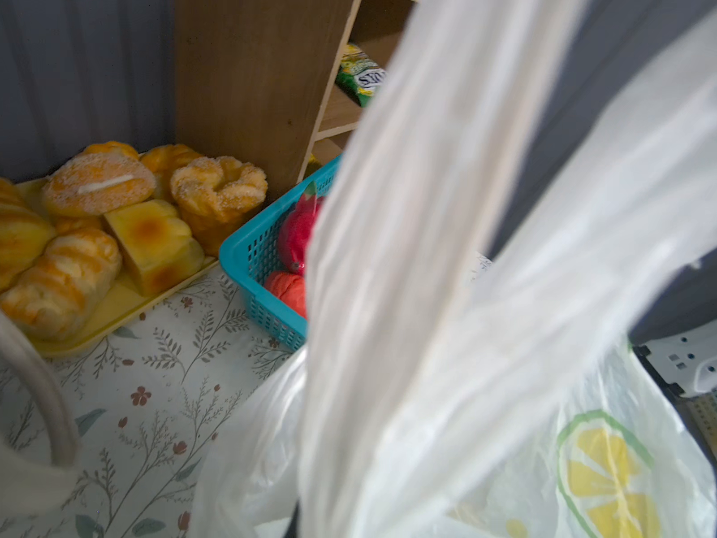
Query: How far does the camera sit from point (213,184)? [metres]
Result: roughly 0.387 metres
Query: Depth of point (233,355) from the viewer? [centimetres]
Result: roughly 33.5 centimetres
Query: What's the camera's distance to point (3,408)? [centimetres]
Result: roughly 22.5 centimetres
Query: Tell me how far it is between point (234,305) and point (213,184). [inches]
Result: roughly 6.1 inches
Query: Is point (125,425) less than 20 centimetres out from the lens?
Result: nope
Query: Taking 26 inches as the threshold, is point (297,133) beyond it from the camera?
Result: nope
